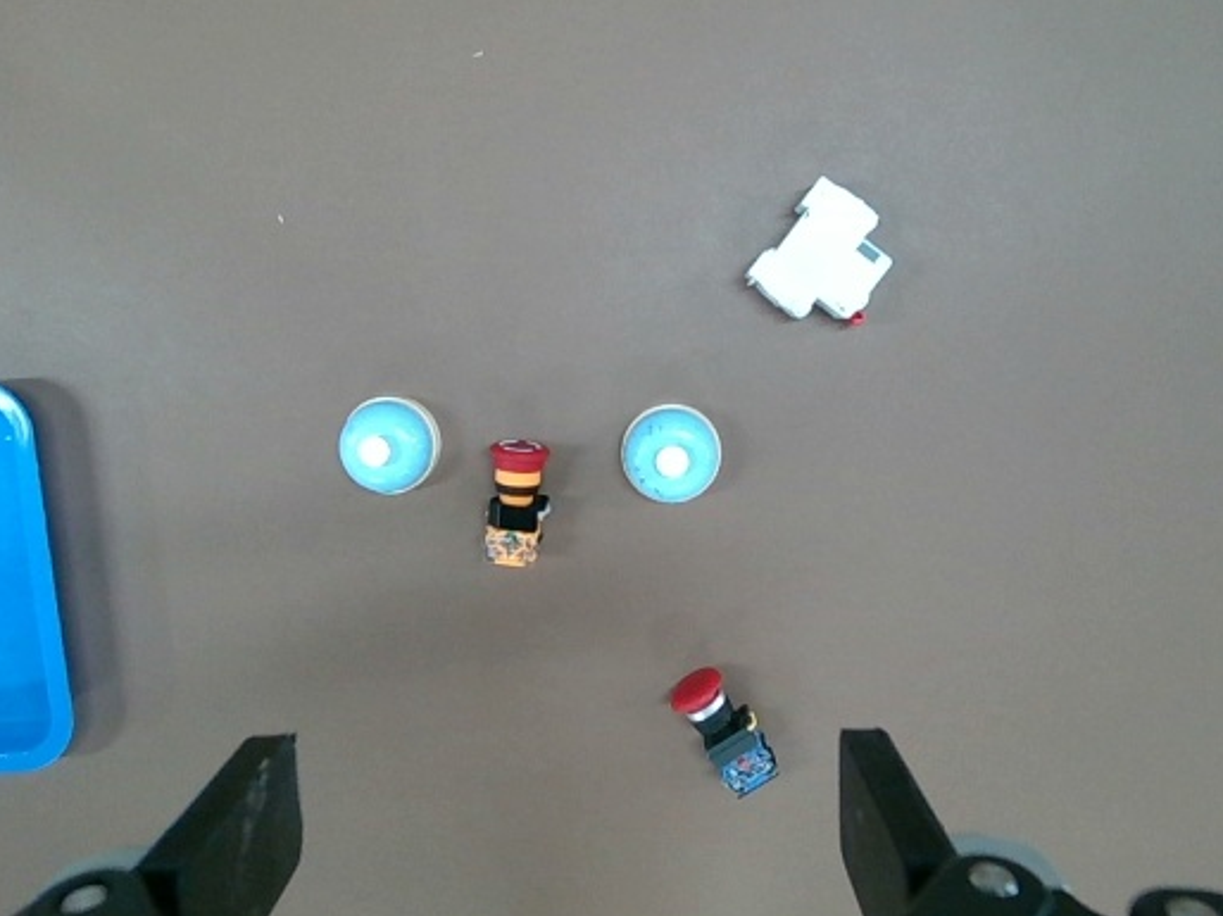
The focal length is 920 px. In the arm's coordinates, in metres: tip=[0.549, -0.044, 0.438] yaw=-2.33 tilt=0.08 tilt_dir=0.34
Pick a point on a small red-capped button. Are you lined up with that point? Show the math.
Small red-capped button: at (515, 496)
Where the gripper would land: (651, 456)
Offset right in the image ≈ -0.088 m
Offset up in the image ≈ -0.027 m
Image right, in the arm's axes = (cos(yaw), sin(yaw)) = (cos(-2.33), sin(-2.33)) = (-0.688, -0.725)
Image up, in the arm's axes = (-sin(yaw), cos(yaw)) = (0.725, -0.688)
Move = offset right × image right + offset up × image up = -0.088 × (-0.688, -0.725) + (-0.027) × (0.725, -0.688) = (0.041, 0.082) m
New position = tip + move = (0.549, -0.044) + (0.041, 0.082) = (0.590, 0.038) m
Length of the move = √(0.041² + 0.082²) = 0.092 m
Lined up (within 0.02 m)? 0.092 ≥ 0.02, so no
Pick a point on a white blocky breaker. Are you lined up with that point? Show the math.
White blocky breaker: at (822, 251)
Where the gripper would land: (651, 456)
Offset right in the image ≈ 0.104 m
Offset up in the image ≈ 0.123 m
Image right, in the arm's axes = (cos(yaw), sin(yaw)) = (cos(-2.33), sin(-2.33)) = (-0.688, -0.725)
Image up, in the arm's axes = (-sin(yaw), cos(yaw)) = (0.725, -0.688)
Move = offset right × image right + offset up × image up = 0.104 × (-0.688, -0.725) + 0.123 × (0.725, -0.688) = (0.018, -0.160) m
New position = tip + move = (0.549, -0.044) + (0.018, -0.160) = (0.567, -0.204) m
Length of the move = √(0.018² + (-0.160)²) = 0.161 m
Lined up (within 0.02 m)? 0.161 ≥ 0.02, so no
